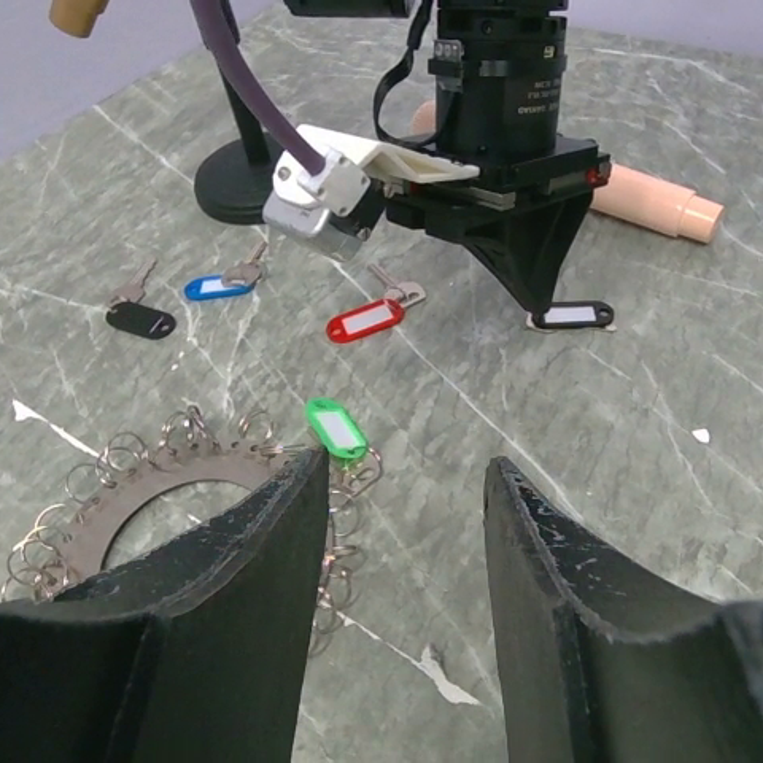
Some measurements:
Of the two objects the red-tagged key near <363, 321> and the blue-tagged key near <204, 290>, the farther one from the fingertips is the blue-tagged key.
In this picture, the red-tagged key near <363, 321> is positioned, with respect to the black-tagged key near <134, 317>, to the right.
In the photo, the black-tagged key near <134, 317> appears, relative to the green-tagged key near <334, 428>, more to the left.
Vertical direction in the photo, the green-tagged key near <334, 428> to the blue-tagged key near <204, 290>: up.
